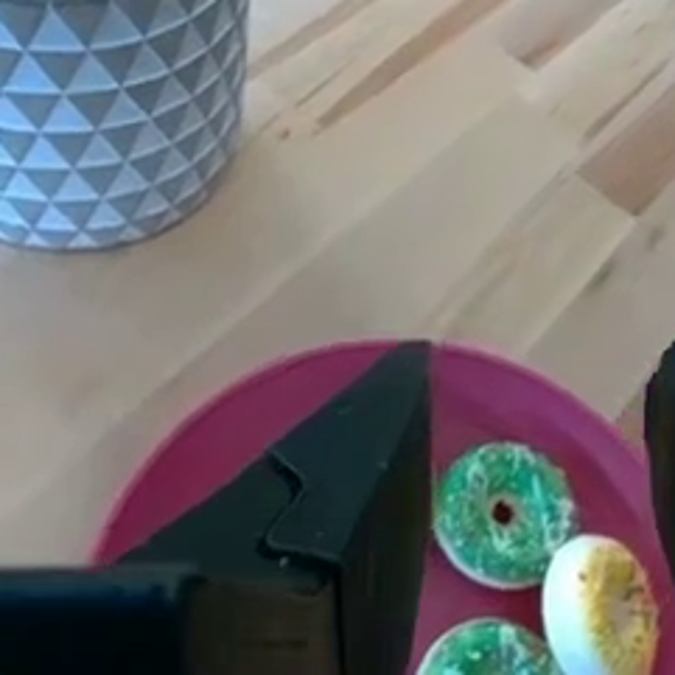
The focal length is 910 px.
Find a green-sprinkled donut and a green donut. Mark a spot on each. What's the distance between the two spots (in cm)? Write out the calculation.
Green-sprinkled donut: pixel (505, 508), depth ≈ 31.5 cm
Green donut: pixel (485, 659), depth ≈ 27.7 cm
Offset across the image ≈ 3.6 cm
Depth offset = 31.5 - 27.7 = 3.8 cm
Straight-line distance = √(offset across the image² + depth offset²) = √(3.6² + 3.8²) = 5.2 cm
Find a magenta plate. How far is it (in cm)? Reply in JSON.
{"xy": [499, 404], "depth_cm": 33.5}
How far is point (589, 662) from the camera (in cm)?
27.1
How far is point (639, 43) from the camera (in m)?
0.518
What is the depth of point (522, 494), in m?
0.316
